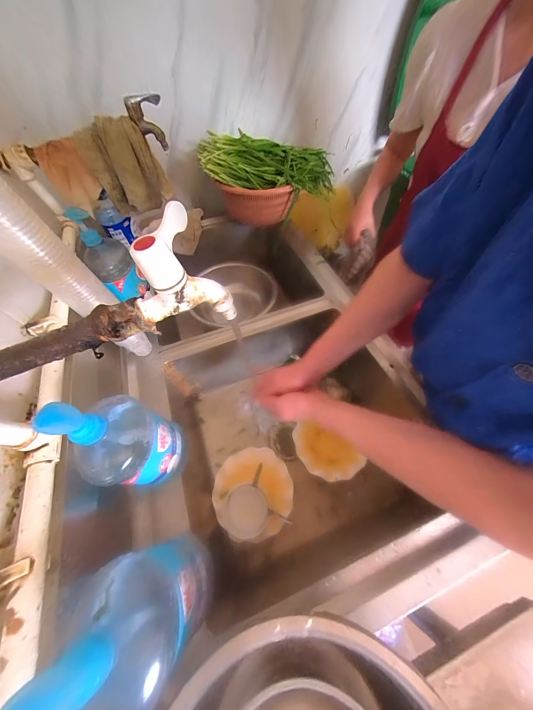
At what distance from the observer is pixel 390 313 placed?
38.3cm

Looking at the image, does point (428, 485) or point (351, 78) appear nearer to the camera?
point (428, 485)

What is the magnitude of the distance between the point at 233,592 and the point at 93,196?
95.0 centimetres

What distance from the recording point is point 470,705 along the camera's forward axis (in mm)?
294

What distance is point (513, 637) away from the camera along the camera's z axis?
321 millimetres

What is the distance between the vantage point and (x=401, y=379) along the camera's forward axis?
21.82 inches

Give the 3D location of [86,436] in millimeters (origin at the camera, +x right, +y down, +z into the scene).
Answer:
(-214, 97, 275)

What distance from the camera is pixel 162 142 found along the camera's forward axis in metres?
0.523

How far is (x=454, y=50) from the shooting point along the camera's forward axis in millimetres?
458

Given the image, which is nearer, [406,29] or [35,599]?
[35,599]

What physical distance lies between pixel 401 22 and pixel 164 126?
3.076ft

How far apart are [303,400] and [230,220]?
2.701 feet

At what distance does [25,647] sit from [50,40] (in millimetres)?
1178

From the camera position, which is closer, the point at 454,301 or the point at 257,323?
the point at 454,301

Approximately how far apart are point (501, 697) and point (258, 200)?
3.623ft

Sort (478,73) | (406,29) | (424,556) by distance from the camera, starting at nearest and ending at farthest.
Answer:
(424,556) → (478,73) → (406,29)

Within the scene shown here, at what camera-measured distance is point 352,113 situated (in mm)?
961

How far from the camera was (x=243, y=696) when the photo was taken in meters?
0.304

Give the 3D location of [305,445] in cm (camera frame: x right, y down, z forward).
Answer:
(11.7, 27.2, 69.0)

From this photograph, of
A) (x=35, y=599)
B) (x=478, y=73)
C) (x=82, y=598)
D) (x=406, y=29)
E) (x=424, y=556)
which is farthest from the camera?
(x=406, y=29)

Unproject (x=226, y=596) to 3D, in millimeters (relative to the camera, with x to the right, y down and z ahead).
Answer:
(-84, 509, 485)

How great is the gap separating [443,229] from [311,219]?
971mm

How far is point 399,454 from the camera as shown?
0.287 metres
